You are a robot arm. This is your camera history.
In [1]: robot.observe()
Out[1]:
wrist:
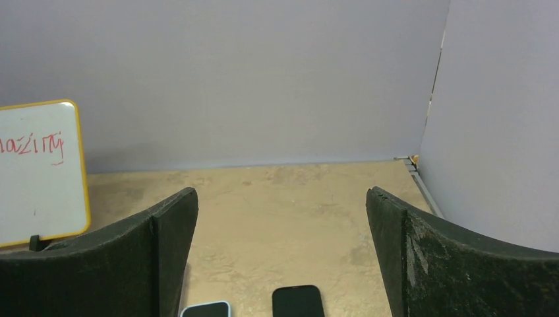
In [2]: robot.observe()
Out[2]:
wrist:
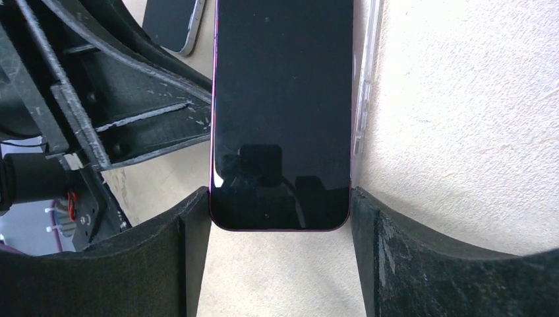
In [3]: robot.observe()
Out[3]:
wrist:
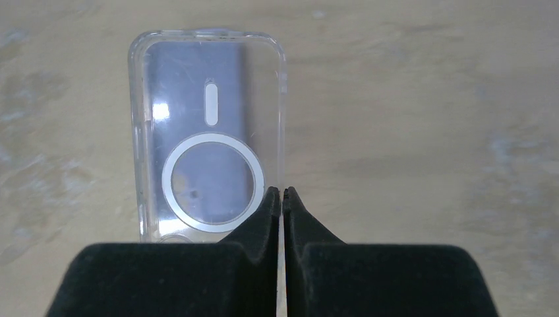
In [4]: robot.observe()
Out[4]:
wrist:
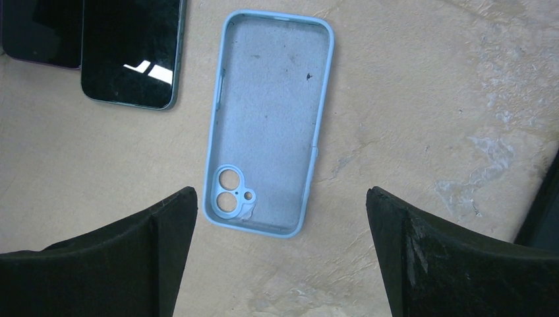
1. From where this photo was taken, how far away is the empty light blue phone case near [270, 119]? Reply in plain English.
Roughly 0.204 meters.
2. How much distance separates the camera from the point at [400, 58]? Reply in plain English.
The depth is 0.188 meters.
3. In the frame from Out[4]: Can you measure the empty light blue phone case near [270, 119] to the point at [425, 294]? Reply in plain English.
0.147 meters
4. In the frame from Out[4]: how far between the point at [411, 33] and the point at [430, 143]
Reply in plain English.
Just about 0.073 meters.
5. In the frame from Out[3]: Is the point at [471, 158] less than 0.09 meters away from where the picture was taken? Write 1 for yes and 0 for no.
0
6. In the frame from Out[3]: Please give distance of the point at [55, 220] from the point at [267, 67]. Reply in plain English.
About 0.223 meters, straight-line.
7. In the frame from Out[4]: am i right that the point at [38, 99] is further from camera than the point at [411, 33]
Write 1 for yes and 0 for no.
1
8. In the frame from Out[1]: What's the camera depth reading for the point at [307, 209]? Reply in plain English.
0.616 meters or so.
